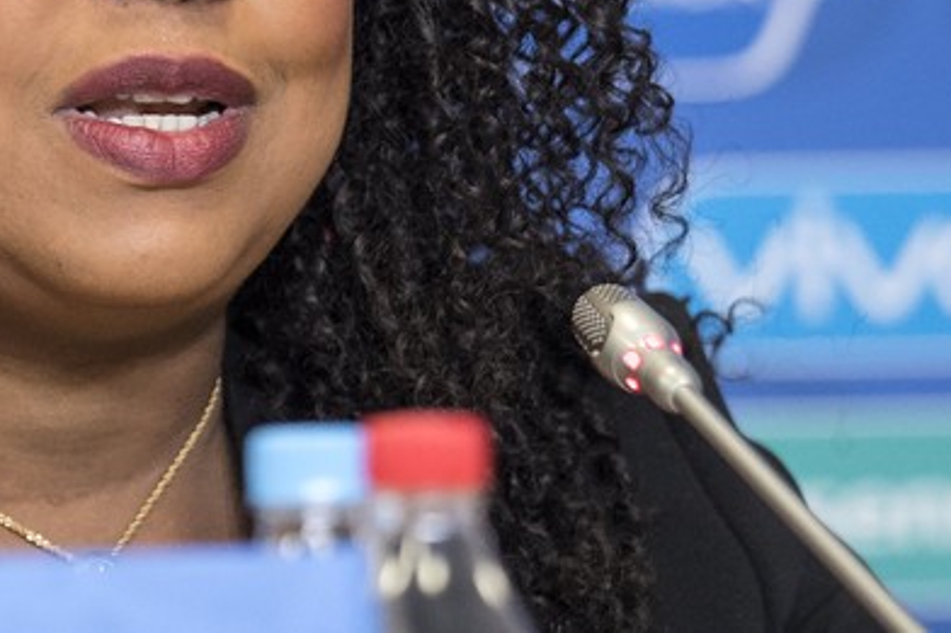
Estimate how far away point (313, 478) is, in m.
2.04
